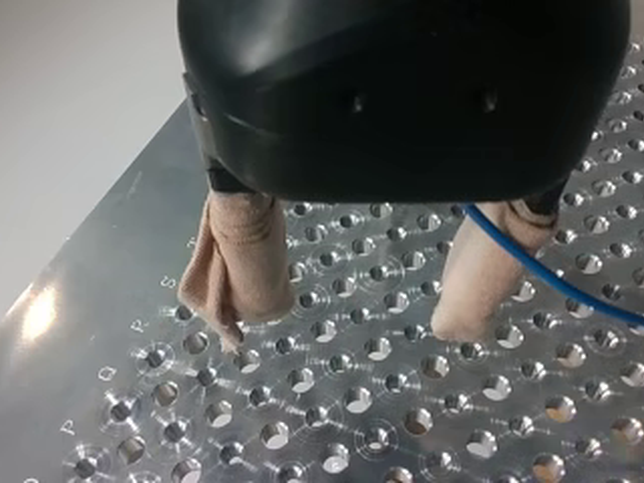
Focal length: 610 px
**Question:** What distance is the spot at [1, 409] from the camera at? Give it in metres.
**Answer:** 0.202 metres

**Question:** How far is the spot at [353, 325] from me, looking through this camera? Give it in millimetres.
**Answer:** 214 millimetres

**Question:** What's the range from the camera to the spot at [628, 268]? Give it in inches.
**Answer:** 8.7 inches

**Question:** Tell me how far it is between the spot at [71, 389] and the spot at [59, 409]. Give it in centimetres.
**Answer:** 0.7 centimetres

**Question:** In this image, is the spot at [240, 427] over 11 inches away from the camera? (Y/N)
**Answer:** N

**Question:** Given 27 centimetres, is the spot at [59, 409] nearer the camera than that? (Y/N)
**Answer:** Y

